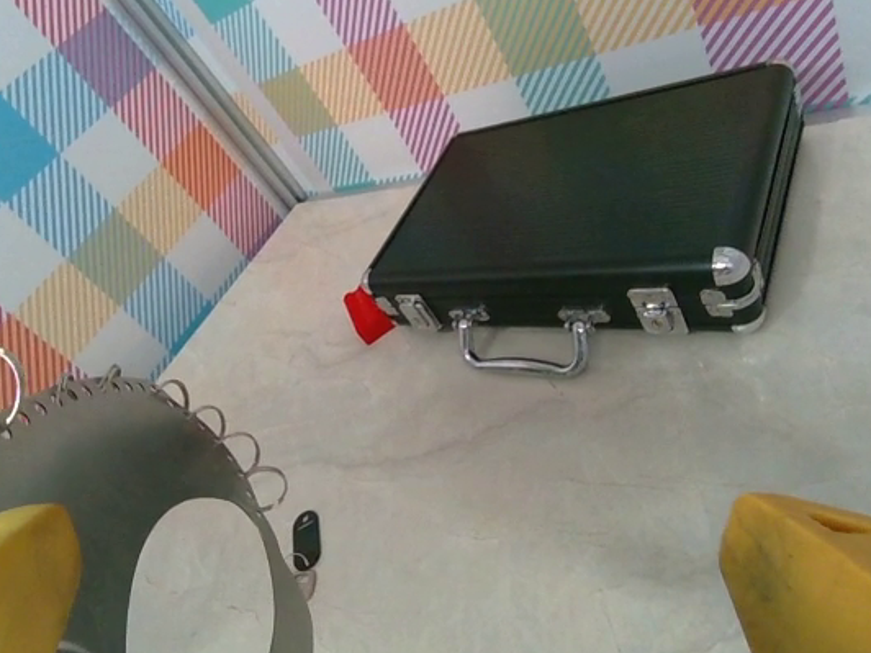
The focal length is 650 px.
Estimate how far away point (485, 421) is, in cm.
44.8
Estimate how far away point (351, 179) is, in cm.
88.2
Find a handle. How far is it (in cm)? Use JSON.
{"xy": [578, 324], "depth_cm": 42.2}
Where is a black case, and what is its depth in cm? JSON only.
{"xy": [629, 210], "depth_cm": 41.5}
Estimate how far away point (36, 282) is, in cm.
73.2
